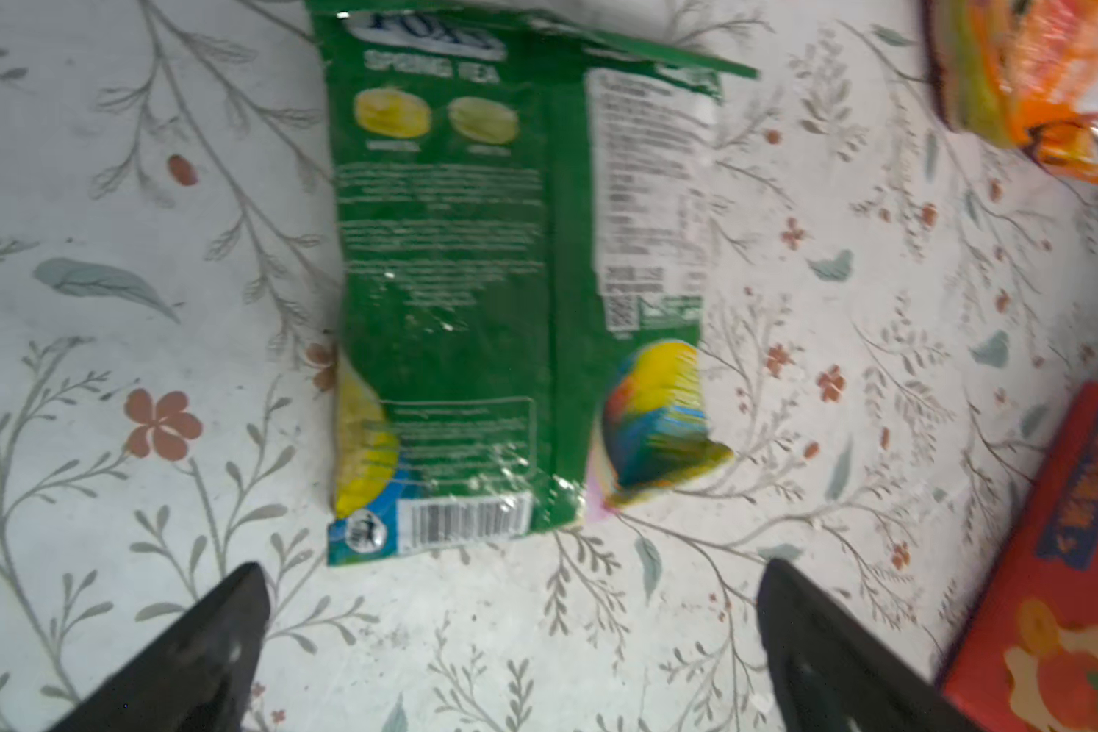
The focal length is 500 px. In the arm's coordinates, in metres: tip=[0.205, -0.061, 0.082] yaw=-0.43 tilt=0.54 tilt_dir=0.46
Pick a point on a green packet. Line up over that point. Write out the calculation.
Green packet: pixel (522, 134)
Going straight down, the gripper lands at: (452, 504)
Offset right in the picture ≈ 0.020 m
Offset up in the picture ≈ 0.093 m
Picture right, in the arm's axes = (cos(yaw), sin(yaw)) = (cos(-0.43), sin(-0.43)) = (0.909, -0.417)
Picture up, in the arm's axes = (-sin(yaw), cos(yaw)) = (0.417, 0.909)
Move = offset right · picture right + offset up · picture up = 0.020 · (0.909, -0.417) + 0.093 · (0.417, 0.909) = (0.057, 0.076) m
Goal = tip + move = (0.205, -0.061) + (0.057, 0.076) = (0.262, 0.015) m
Distance to move = √(0.057² + 0.076²) = 0.095 m
Lined up before the move (within 0.02 m)? 0.095 ≥ 0.02, so no
